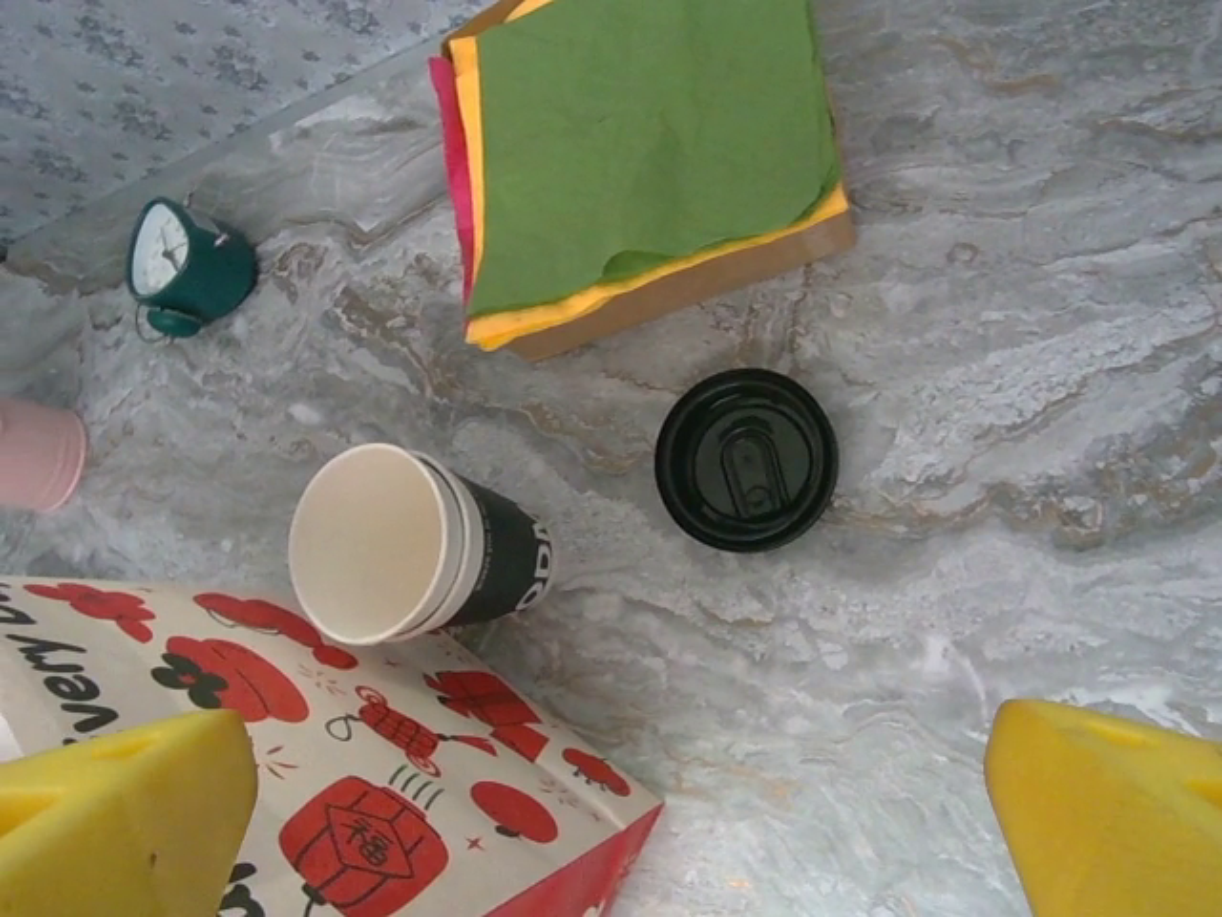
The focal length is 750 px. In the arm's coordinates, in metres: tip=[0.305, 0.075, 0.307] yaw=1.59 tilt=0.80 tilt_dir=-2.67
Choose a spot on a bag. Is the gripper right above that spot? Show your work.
Bag: at (449, 805)
Going straight down, the gripper lands at: (880, 673)
Gap right in the picture: about -0.138 m
Gap up in the picture: about -0.040 m
Picture right, in the arm's axes = (cos(yaw), sin(yaw)) = (cos(1.59), sin(1.59)) = (-0.019, 1.000)
Picture up, in the arm's axes = (-sin(yaw), cos(yaw)) = (-1.000, -0.019)
Move = gap right * picture right + gap up * picture up = -0.138 * (-0.019, 1.000) + (-0.040) * (-1.000, -0.019) = (0.043, -0.137) m
Goal = tip + move = (0.305, 0.075) + (0.043, -0.137) = (0.348, -0.062) m
Distance to move = sqrt(0.043^2 + (-0.137)^2) = 0.144 m
Lined up (within 0.02 m)? 0.144 >= 0.02, so no
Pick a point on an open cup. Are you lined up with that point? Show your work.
Open cup: at (411, 545)
Going straight down, the gripper lands at: (880, 673)
Gap right in the picture: about -0.177 m
Gap up in the picture: about 0.060 m
Picture right, in the arm's axes = (cos(yaw), sin(yaw)) = (cos(1.59), sin(1.59)) = (-0.019, 1.000)
Picture up, in the arm's axes = (-sin(yaw), cos(yaw)) = (-1.000, -0.019)
Move = gap right * picture right + gap up * picture up = -0.177 * (-0.019, 1.000) + 0.060 * (-1.000, -0.019) = (-0.057, -0.178) m
Goal = tip + move = (0.305, 0.075) + (-0.057, -0.178) = (0.248, -0.103) m
Distance to move = sqrt((-0.057)^2 + (-0.178)^2) = 0.187 m
Lined up (within 0.02 m)? 0.187 >= 0.02, so no
